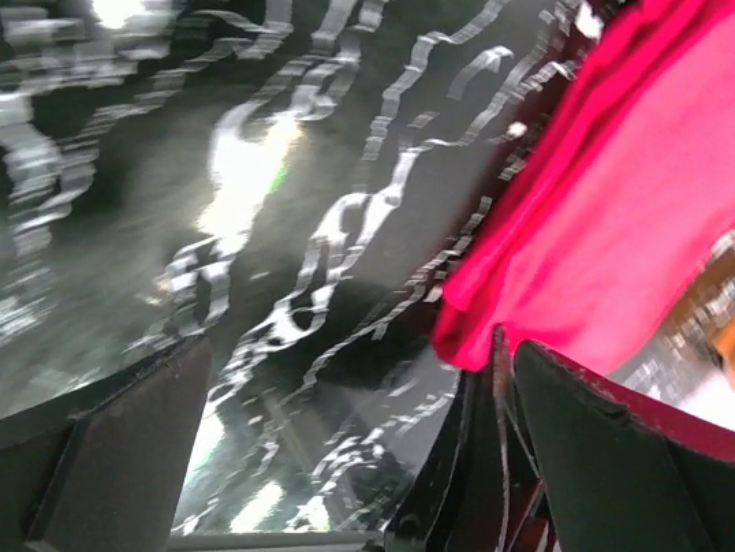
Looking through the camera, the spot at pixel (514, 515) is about 24.0 cm away.
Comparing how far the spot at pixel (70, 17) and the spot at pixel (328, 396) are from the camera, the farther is the spot at pixel (328, 396).
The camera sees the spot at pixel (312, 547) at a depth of 37.0 cm.
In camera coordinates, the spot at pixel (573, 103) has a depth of 22.7 cm.
